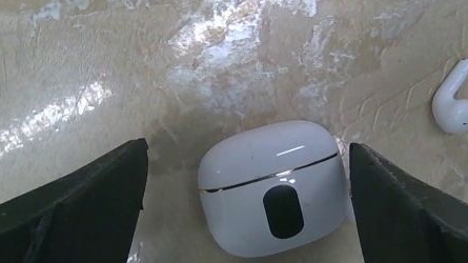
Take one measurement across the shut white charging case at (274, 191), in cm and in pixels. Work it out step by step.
True size ≈ 4.4 cm
Opposite edges: (256, 128), (291, 248)
Size in pixels = sqrt((291 - 256)^2 + (248 - 128)^2) = 125 px
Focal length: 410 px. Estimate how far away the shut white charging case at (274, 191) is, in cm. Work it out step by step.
Depth = focal length * true size / size in pixels = 410 * 4.4 / 125 = 14.4 cm
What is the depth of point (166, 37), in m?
0.16
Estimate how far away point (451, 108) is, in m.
0.16
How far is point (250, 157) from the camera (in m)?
0.14
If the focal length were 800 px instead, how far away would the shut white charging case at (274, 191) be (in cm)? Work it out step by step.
Depth = focal length * true size / size in pixels = 800 * 4.4 / 125 = 28.2 cm
